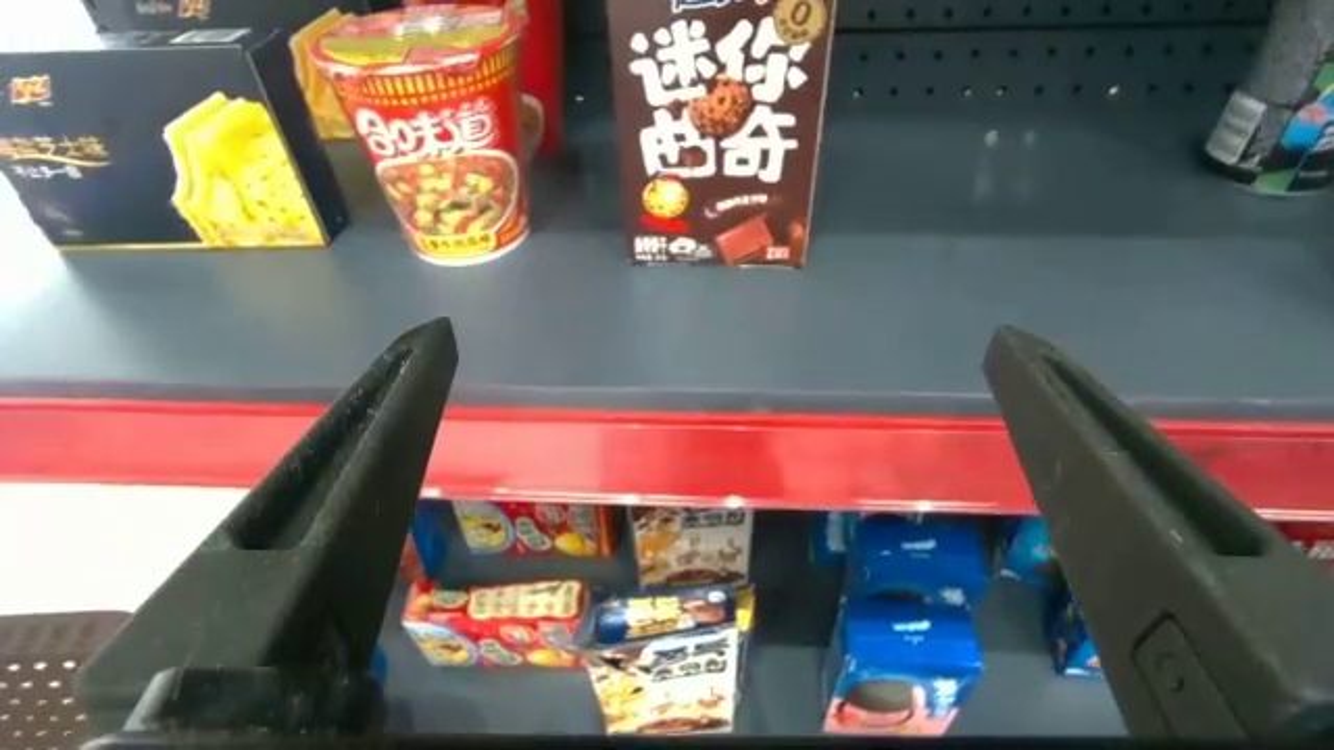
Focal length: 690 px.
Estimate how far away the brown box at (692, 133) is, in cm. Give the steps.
True size ≈ 8.8 cm
Endpoints: (618, 133), (820, 133)
Size in pixels = 820 − 618 = 202 px
Distance from the camera = focal length × true size / size in pixels = 690 × 8.8 / 202 = 30.1 cm
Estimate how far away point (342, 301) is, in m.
0.34
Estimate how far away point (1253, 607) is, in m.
0.07
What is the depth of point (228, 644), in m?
0.07
